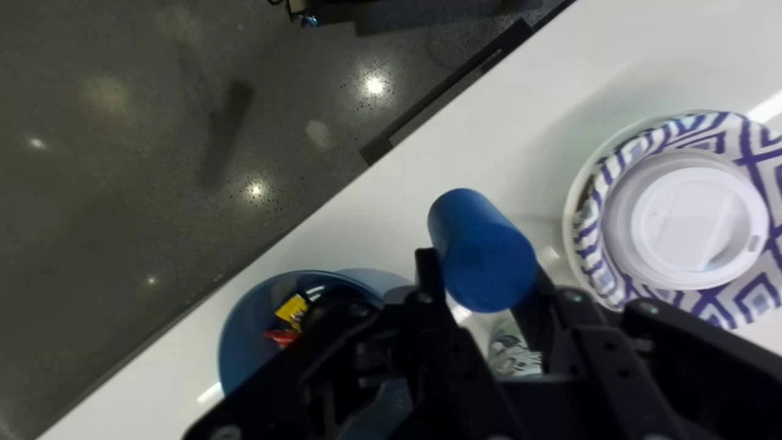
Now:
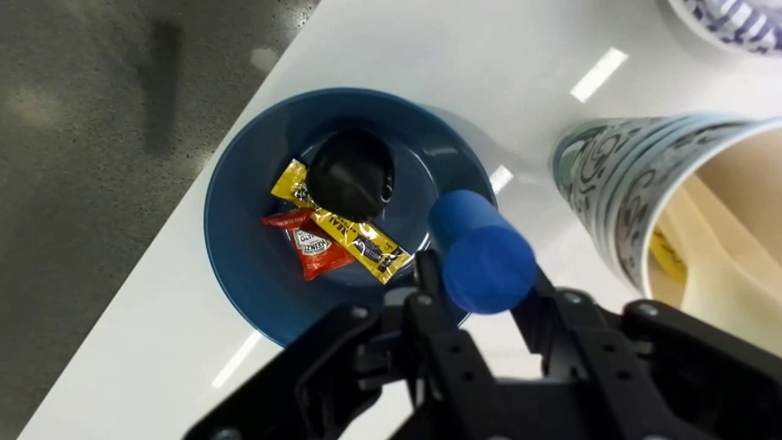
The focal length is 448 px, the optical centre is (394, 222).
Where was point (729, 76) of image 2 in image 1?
hidden
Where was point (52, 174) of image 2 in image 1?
[113, 184]
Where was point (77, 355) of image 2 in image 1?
[101, 389]
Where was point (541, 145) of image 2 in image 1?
[484, 325]
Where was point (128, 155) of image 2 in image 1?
[181, 183]
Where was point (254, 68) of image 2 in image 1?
[307, 137]
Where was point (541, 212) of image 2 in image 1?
hidden
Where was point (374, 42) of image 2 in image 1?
[375, 226]
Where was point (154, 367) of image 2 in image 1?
[155, 413]
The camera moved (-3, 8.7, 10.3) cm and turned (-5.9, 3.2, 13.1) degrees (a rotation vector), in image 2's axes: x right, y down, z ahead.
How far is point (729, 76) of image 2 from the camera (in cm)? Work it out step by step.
Same point in image 1: hidden, so can't triangulate
Depth by eye ~ 29.3 cm
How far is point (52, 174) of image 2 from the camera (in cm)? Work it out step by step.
Same point in image 1: (113, 184)
Lens distortion: small
With the camera's turn undone = (113, 184) rotated by (5.9, -3.2, -13.1) degrees = (68, 206)
Shift in y = 206 - 174 = 32 px
Pixels from centre = 206 - 222 = -16 px
Depth = (focal length * move down - pixels from centre * move ahead) / shift = (448 * 8.7 - (-16) * 10.3) / 32 = (3897.6 - (-164.8)) / 32 = 4062.4 / 32 = 127.0 cm
